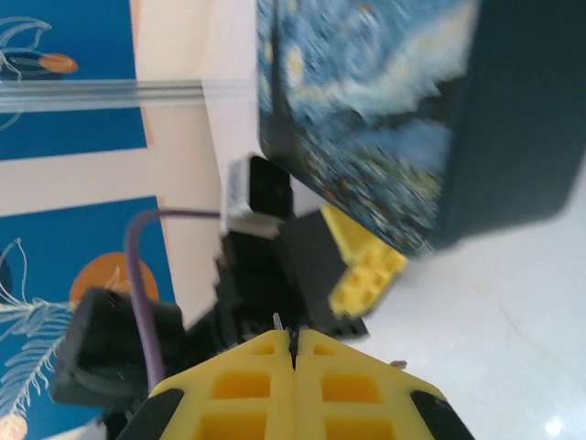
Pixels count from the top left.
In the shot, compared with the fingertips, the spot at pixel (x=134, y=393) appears lower.
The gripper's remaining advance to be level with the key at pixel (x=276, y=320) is 3.2 inches.
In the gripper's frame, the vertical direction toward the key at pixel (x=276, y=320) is down.
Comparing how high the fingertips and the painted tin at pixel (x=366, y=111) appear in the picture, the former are lower.
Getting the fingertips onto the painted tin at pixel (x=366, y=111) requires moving 1.0 inches right, 1.9 inches up and 2.8 inches forward.
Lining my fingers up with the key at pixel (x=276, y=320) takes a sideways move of 0.4 inches left.
